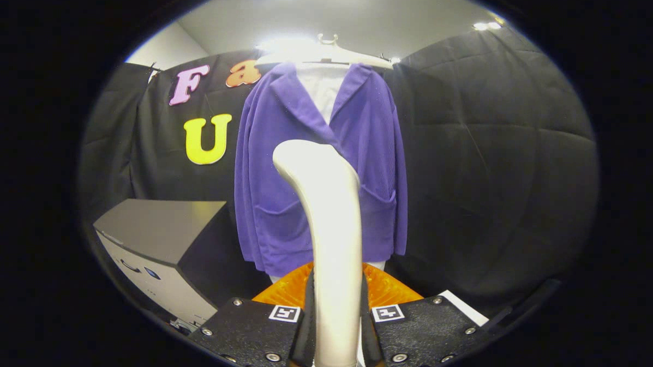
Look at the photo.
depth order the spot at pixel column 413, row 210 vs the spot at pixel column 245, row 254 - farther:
spot at pixel column 413, row 210
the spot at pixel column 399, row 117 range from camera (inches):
36.0
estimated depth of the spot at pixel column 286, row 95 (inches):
12.3
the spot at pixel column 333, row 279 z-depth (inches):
3.8
